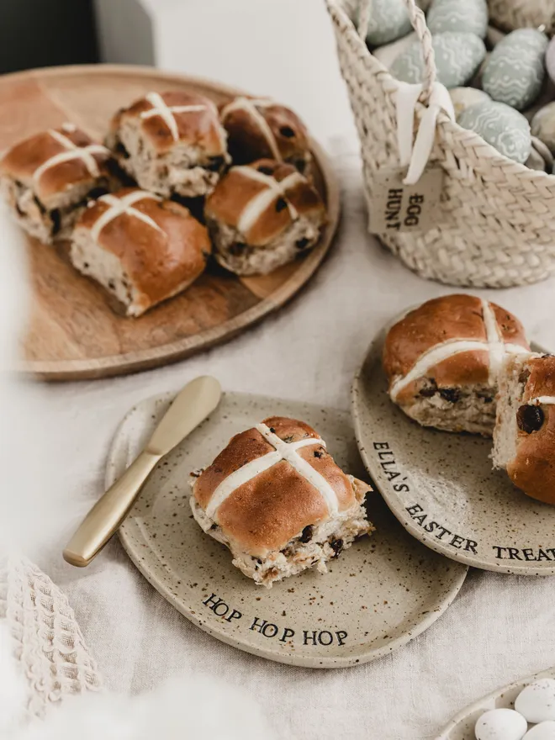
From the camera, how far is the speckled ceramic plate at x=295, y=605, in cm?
56.0 cm.
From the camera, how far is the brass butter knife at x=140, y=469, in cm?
60.2 cm.
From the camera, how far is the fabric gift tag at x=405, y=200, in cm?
66.3 cm.
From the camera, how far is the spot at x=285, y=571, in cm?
56.4 cm.
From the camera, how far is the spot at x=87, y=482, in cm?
62.8 cm.
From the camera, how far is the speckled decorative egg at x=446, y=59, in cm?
66.3 cm.
